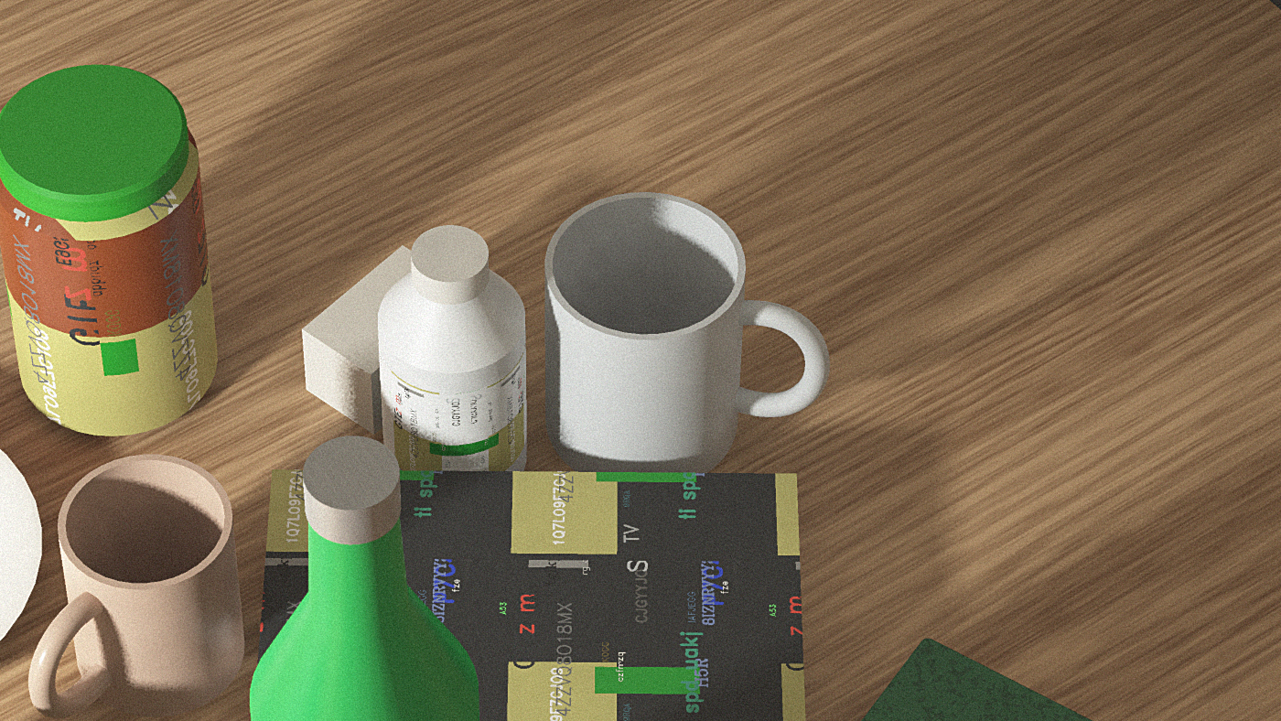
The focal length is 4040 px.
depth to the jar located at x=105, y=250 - 156 centimeters.
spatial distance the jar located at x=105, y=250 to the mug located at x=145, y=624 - 15 centimeters.
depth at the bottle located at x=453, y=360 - 157 centimeters.
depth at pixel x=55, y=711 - 152 centimeters.
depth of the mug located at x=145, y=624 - 152 centimeters.
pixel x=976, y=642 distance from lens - 159 centimeters.
